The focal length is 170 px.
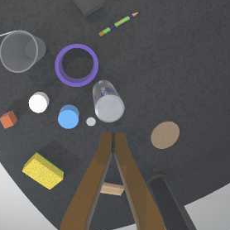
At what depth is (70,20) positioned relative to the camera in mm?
347

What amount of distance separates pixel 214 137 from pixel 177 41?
0.37 metres

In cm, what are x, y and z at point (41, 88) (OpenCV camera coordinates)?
(-18.0, -6.7, 39.9)

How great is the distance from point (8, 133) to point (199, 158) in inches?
25.55

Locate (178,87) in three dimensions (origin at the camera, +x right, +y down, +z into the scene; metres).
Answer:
(0.175, -0.077, 0.455)

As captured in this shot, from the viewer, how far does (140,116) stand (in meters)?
0.47

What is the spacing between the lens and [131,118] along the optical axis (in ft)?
1.54

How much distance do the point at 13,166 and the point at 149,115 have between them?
0.45 m

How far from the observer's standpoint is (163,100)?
1.522 feet

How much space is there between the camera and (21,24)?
0.33 m

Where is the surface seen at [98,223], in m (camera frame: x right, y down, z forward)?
(-0.073, 0.474, 0.652)

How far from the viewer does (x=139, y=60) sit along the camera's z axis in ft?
1.35

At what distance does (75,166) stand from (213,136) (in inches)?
18.98

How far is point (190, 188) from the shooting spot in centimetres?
64.9

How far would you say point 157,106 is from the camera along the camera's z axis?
468mm

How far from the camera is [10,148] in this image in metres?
0.45
